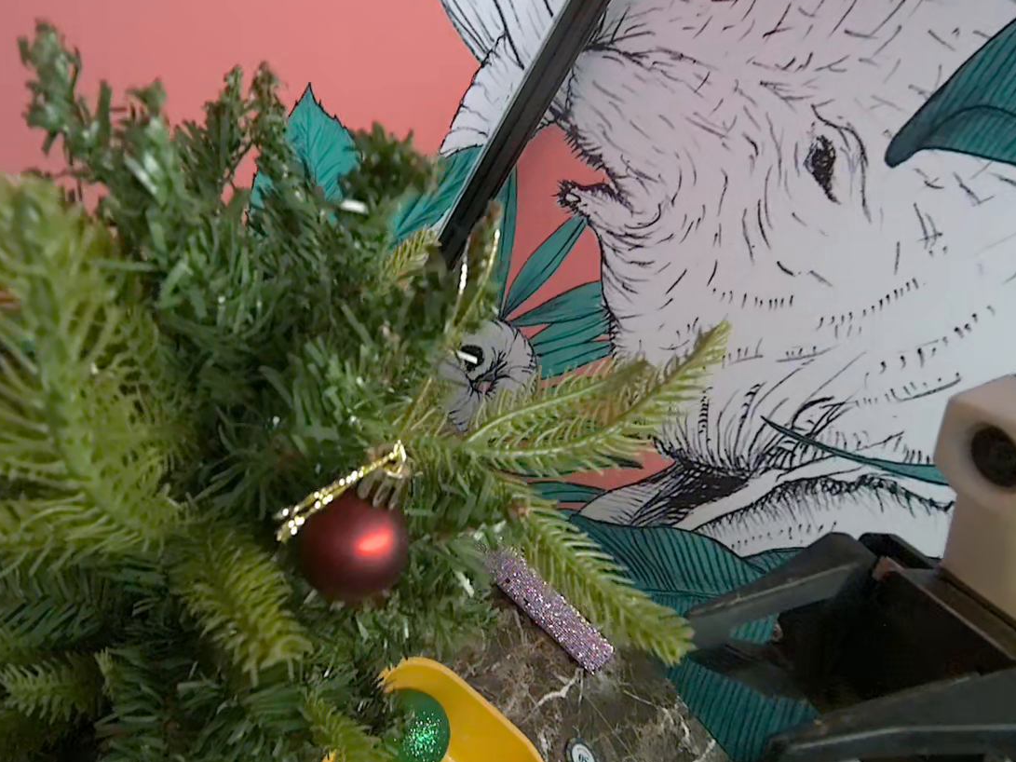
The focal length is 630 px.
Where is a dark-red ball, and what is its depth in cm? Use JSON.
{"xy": [352, 540], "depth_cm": 14.0}
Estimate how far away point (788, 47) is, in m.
0.61
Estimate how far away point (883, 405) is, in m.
0.62
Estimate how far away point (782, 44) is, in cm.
61.3
